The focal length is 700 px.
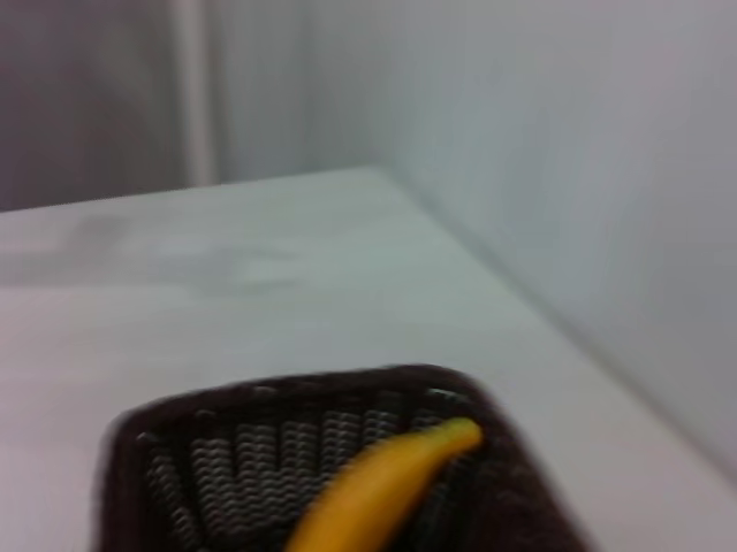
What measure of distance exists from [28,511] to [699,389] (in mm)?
505

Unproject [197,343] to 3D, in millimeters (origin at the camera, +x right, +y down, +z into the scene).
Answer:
(-167, 61, 651)

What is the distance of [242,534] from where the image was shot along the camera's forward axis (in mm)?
442

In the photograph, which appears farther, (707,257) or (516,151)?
(516,151)

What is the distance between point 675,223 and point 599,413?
0.165 meters

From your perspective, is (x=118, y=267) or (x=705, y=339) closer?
(x=705, y=339)

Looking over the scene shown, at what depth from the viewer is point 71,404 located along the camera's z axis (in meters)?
0.579

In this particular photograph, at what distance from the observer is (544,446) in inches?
21.34

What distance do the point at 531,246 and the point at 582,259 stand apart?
77 millimetres

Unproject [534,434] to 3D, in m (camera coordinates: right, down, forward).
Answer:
(0.125, 0.124, 0.553)

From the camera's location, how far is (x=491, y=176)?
77.3 cm

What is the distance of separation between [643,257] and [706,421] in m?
0.139

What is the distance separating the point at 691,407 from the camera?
1.853ft

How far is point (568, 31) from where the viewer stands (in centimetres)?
62.4

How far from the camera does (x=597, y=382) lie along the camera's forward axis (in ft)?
2.008

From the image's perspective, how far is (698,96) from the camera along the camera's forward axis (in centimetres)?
50.9

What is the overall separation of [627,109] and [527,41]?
0.495 feet

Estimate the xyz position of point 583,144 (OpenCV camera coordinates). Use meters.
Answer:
(0.185, -0.120, 0.629)

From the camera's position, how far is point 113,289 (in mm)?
730

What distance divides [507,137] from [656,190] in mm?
211
